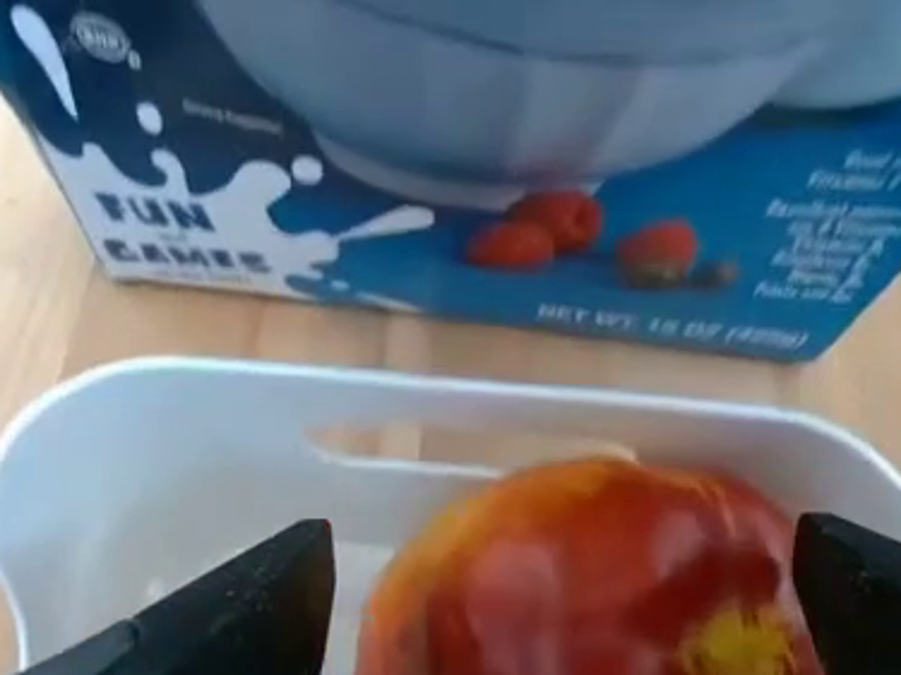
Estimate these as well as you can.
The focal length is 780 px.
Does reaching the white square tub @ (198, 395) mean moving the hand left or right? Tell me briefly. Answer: From what I can see, left.
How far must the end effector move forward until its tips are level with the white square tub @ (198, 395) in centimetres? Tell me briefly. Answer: Close to 1.4 centimeters.
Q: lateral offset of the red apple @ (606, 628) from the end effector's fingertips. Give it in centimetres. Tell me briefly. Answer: 0.4 centimeters right or so.
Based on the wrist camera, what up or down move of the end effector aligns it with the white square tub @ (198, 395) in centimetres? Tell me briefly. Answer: Target offset 2.0 centimeters up.
